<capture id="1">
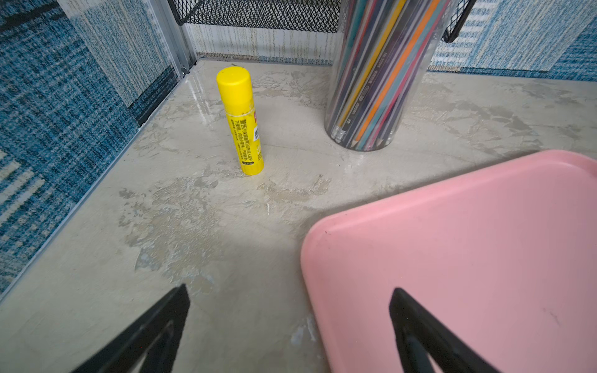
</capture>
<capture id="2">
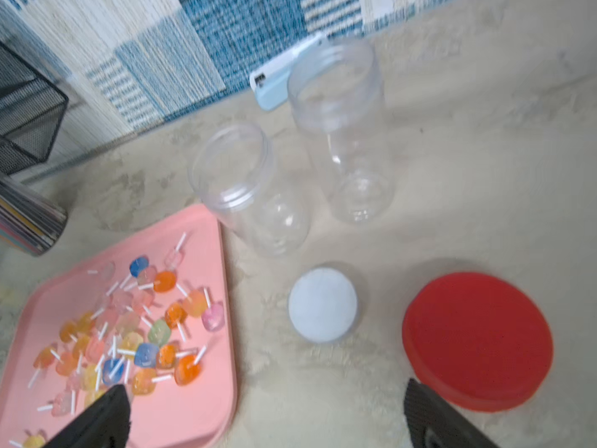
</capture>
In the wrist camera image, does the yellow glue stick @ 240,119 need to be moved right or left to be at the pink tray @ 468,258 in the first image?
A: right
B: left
A: right
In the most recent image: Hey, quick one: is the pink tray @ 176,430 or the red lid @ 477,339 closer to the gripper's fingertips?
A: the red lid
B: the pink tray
A: the red lid
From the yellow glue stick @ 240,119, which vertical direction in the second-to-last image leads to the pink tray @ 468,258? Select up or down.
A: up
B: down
B: down
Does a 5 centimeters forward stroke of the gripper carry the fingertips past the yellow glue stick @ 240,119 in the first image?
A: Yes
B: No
B: No
